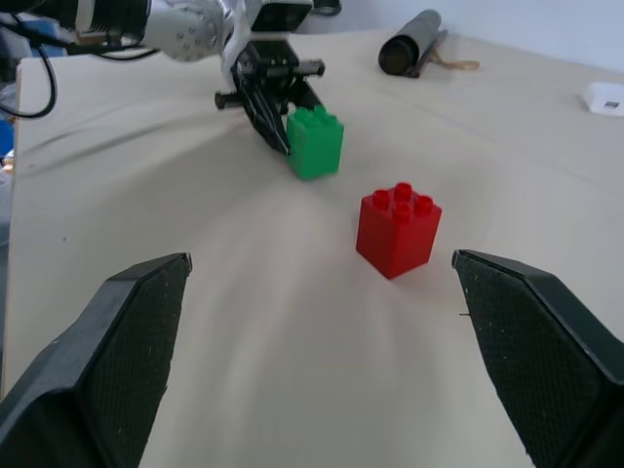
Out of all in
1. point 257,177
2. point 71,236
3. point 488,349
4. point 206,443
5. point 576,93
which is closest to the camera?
point 488,349

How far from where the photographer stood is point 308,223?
252mm

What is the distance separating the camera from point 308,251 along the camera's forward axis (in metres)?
0.23

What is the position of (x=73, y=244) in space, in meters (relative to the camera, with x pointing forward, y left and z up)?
(0.233, 0.142, -0.008)

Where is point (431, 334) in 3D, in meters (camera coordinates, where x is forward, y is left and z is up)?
(0.179, -0.058, -0.048)

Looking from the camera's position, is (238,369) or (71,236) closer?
(238,369)

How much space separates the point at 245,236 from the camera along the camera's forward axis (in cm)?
23.9

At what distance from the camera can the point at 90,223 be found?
9.85 inches

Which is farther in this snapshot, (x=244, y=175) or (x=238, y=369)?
(x=244, y=175)

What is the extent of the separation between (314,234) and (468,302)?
0.495ft

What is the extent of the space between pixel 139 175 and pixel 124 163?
29 mm

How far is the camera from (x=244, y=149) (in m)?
0.34

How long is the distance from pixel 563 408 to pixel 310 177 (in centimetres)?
25.0

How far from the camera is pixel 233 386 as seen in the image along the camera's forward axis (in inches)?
6.24

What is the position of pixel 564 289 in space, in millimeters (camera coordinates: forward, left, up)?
(71, -48, -11)

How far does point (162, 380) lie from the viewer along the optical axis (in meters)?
0.08

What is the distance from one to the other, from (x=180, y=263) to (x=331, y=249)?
5.58 inches

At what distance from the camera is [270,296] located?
0.653 ft

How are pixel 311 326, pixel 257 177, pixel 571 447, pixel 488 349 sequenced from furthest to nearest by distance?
pixel 257 177, pixel 311 326, pixel 488 349, pixel 571 447

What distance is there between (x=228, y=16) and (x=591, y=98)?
414 millimetres

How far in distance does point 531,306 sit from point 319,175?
241 millimetres

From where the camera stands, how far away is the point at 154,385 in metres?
0.08

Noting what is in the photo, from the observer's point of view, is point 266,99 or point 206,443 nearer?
point 206,443
